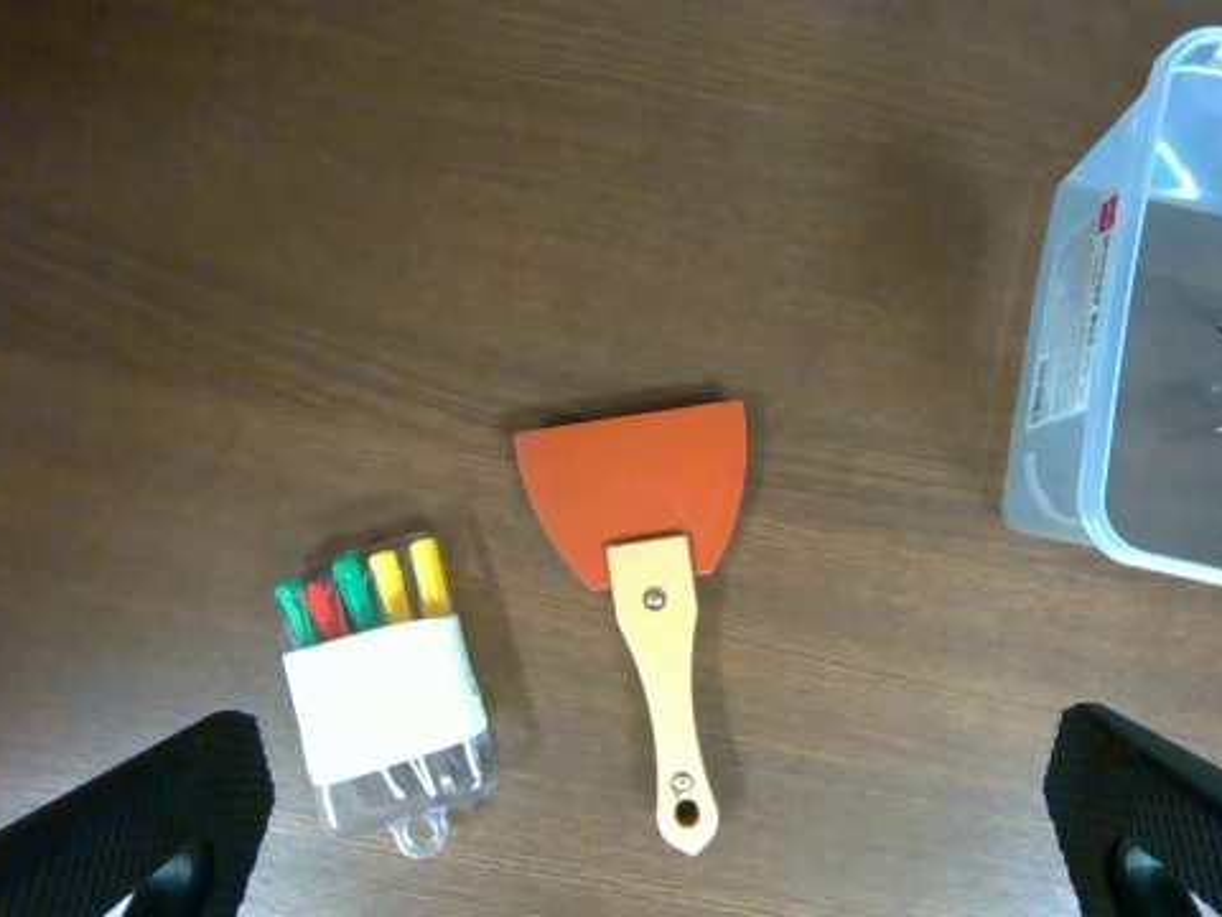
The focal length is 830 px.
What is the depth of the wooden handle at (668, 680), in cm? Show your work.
Physical span: about 12.8 cm
Edges: (645, 540), (697, 851)
Span in the image = sqrt((697 - 645)^2 + (851 - 540)^2) = 315 px
Distance = focal length * physical span / span in the image = 830 * 12.8 / 315 = 33.7 cm
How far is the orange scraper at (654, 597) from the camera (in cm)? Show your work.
Physical span: about 18.2 cm
Edges: (627, 416), (694, 854)
Span in the image = sqrt((694 - 627)^2 + (854 - 416)^2) = 443 px
Distance = focal length * physical span / span in the image = 830 * 18.2 / 443 = 34.1 cm
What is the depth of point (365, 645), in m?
0.33
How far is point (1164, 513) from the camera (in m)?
0.36
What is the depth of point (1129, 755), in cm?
8.1
